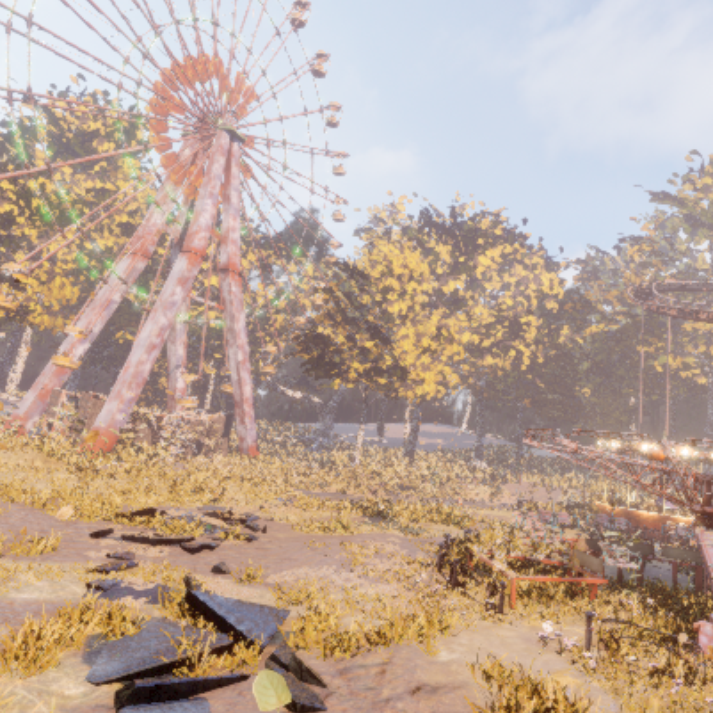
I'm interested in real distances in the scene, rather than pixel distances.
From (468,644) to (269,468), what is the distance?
1425 inches

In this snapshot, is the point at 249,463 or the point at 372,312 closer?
the point at 249,463

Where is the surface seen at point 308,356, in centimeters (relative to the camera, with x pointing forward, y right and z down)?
(4773, -379, -18)

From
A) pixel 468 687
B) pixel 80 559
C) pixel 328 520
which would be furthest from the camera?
pixel 328 520

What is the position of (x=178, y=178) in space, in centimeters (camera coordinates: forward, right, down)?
(4748, -1455, -1488)

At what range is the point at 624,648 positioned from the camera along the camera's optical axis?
9508 mm

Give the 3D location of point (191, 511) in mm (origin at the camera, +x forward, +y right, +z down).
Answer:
(22982, -6222, 5818)

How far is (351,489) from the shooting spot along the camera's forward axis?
135 feet

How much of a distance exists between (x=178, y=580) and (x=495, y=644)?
6.92 metres

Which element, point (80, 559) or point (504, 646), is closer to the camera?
point (504, 646)

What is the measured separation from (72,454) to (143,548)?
18272mm

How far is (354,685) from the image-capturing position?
862cm

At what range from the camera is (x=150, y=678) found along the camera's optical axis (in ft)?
27.4

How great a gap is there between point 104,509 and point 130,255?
30973 millimetres

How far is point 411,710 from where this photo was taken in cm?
787

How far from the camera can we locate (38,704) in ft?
22.1

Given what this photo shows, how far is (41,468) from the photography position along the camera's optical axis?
2943 centimetres

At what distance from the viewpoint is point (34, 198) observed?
141ft

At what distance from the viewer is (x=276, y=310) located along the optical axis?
7507 centimetres

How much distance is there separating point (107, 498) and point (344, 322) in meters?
31.0

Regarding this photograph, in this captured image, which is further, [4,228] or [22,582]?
[4,228]

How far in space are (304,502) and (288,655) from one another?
16.4m

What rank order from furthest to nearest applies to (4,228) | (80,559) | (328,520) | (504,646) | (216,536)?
(4,228) → (328,520) → (216,536) → (80,559) → (504,646)
